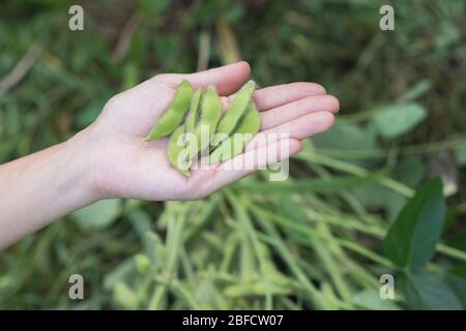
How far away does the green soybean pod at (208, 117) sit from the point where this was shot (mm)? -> ~603mm.
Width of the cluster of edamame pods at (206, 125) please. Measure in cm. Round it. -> ~8cm.
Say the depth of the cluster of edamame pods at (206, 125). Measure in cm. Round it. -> ~60cm.
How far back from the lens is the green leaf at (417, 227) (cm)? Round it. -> ~63cm.
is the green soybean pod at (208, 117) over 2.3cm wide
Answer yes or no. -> No.
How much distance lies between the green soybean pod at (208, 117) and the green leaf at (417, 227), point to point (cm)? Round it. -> ~17cm.
